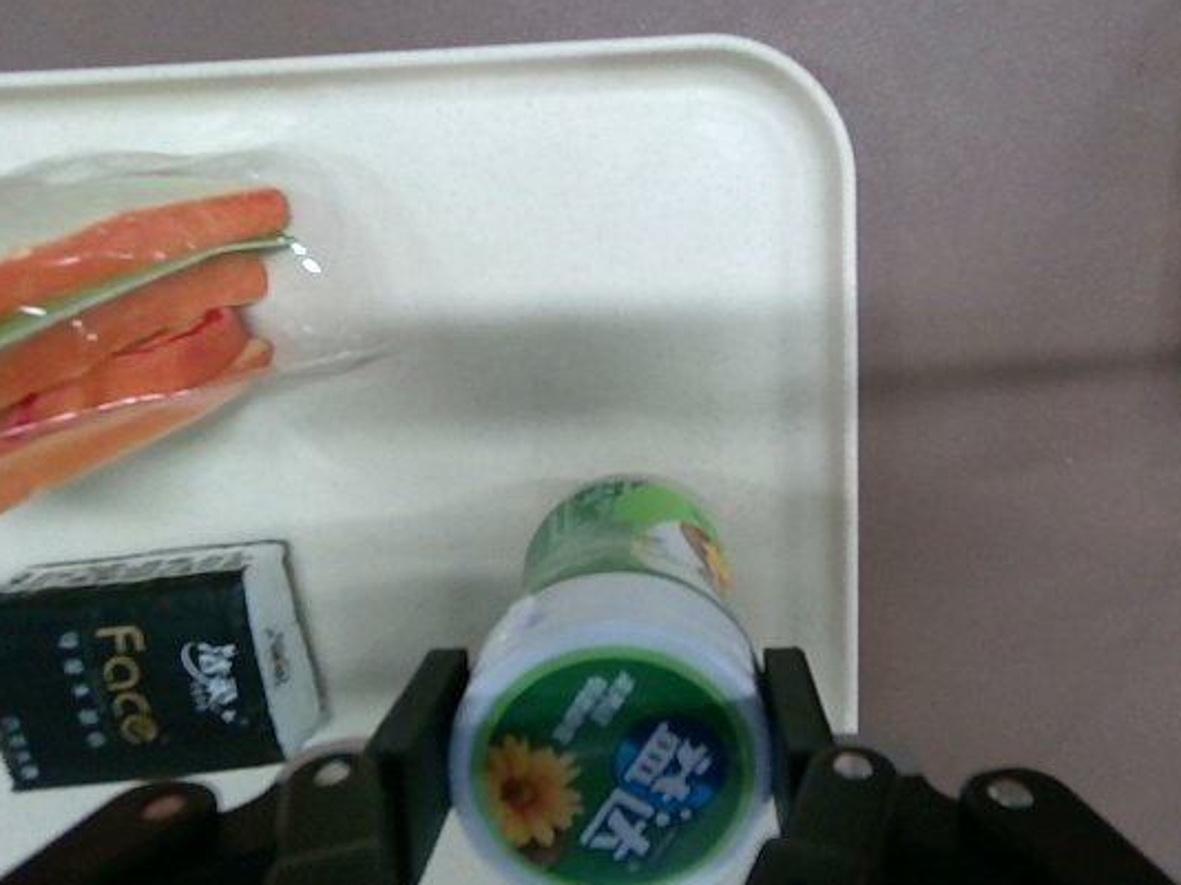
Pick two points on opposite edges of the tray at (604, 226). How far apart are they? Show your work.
Real size ≈ 16.3 cm
Edges: (398, 53), (411, 668)
Size in pixels = sqrt((411 - 398)^2 + (668 - 53)^2) = 615 px
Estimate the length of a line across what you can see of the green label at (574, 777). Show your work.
Real size ≈ 4.5 cm
Edges: (478, 793), (751, 748)
Size in pixels = sqrt((751 - 478)^2 + (793 - 748)^2) = 277 px
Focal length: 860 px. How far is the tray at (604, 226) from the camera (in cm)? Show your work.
Distance from the camera = focal length * real size / size in pixels = 860 * 16.3 / 615 = 22.8 cm
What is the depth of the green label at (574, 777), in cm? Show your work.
Distance from the camera = focal length * real size / size in pixels = 860 * 4.5 / 277 = 14.0 cm
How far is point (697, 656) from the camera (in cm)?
13.6
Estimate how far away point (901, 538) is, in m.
0.233
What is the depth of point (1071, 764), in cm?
24.7
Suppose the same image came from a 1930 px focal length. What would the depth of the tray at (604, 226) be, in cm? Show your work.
Distance from the camera = focal length * real size / size in pixels = 1930 * 16.3 / 615 = 51.2 cm
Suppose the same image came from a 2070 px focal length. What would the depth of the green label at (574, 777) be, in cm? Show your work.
Distance from the camera = focal length * real size / size in pixels = 2070 * 4.5 / 277 = 33.6 cm
